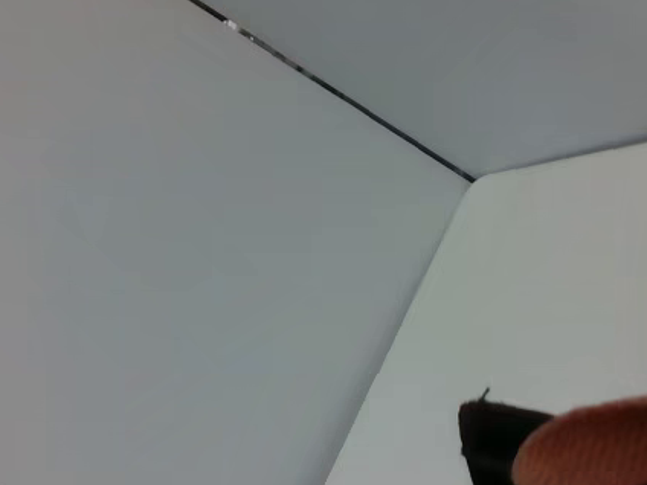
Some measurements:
the point at [121, 154] distance to camera - 74 centimetres
the point at [200, 183] depth estimate - 76 centimetres
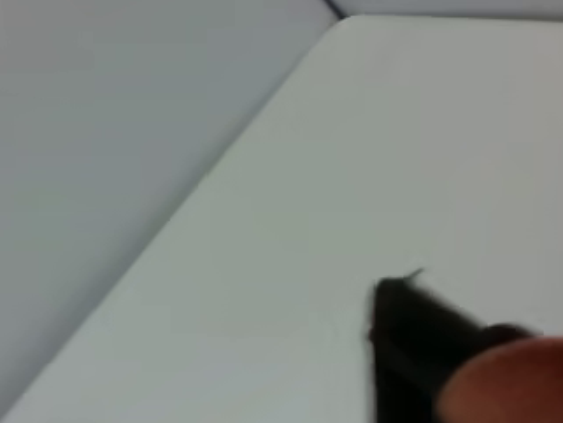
the point at [78, 58] distance to camera - 72 centimetres
the point at [335, 134] depth estimate - 68 centimetres
